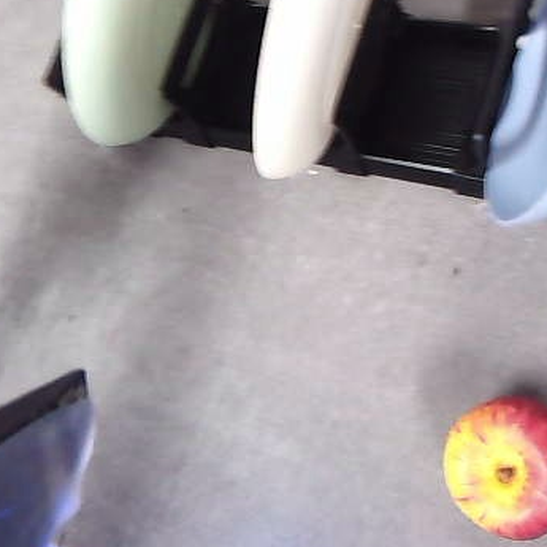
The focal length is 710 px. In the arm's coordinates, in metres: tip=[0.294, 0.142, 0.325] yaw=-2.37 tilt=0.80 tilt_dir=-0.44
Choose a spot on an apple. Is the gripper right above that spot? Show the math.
Apple: at (512, 452)
Going straight down, the gripper lands at: (525, 485)
Gap right in the picture ≈ 0.001 m
Gap up in the picture ≈ 0.013 m
Picture right, in the arm's axes = (cos(yaw), sin(yaw)) = (cos(-2.37), sin(-2.37)) = (-0.717, -0.697)
Picture up, in the arm's axes = (-sin(yaw), cos(yaw)) = (0.697, -0.717)
Move = gap right * picture right + gap up * picture up = 0.001 * (-0.717, -0.697) + 0.013 * (0.697, -0.717) = (0.008, -0.010) m
Target = tip + move = (0.294, 0.142) + (0.008, -0.010) = (0.302, 0.132) m
Distance to move = sqrt(0.008^2 + (-0.010)^2) = 0.013 m
Lined up (within 0.02 m)? 0.013 < 0.02, so yes
